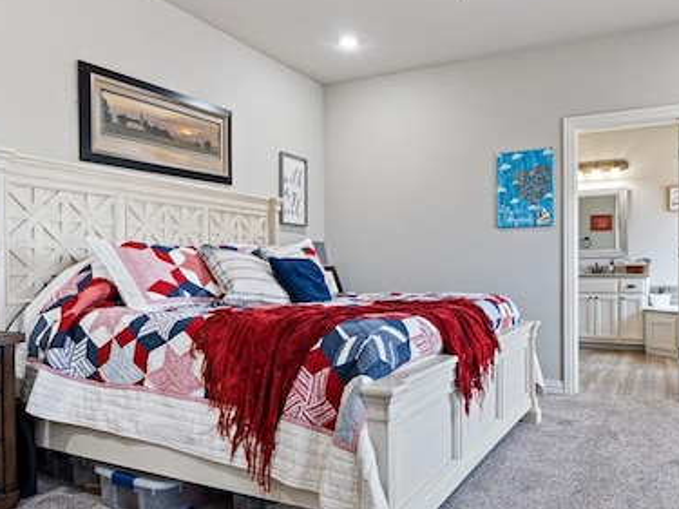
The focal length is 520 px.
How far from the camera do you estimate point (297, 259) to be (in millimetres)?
3119

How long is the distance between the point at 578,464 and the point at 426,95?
3.16 m

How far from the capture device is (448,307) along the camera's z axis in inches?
93.1

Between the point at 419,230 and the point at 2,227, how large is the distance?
286cm

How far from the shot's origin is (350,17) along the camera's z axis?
11.8ft

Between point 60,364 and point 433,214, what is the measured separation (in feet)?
9.59

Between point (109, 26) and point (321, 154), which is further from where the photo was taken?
point (321, 154)

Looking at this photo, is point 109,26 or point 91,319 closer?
point 91,319

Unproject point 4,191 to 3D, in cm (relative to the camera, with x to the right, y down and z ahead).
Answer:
(-152, -29, 267)

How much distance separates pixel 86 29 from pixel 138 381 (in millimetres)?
2060

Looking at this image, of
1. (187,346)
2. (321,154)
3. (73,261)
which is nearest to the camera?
(187,346)

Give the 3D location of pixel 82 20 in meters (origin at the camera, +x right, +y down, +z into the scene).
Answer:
(-1.36, -1.26, 3.09)

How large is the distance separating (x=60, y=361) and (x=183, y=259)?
74 centimetres

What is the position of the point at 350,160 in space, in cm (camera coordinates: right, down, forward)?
(13, -85, 481)

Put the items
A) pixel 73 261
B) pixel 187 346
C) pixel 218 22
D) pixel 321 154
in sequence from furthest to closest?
pixel 321 154
pixel 218 22
pixel 73 261
pixel 187 346

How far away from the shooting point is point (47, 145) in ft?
9.68

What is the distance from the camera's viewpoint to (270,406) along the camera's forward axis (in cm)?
172

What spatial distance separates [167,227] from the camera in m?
3.45

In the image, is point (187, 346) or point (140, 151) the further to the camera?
point (140, 151)

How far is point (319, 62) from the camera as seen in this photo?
441cm

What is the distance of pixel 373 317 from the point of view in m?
1.87

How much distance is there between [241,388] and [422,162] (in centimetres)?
308

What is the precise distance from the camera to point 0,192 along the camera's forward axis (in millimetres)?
2647
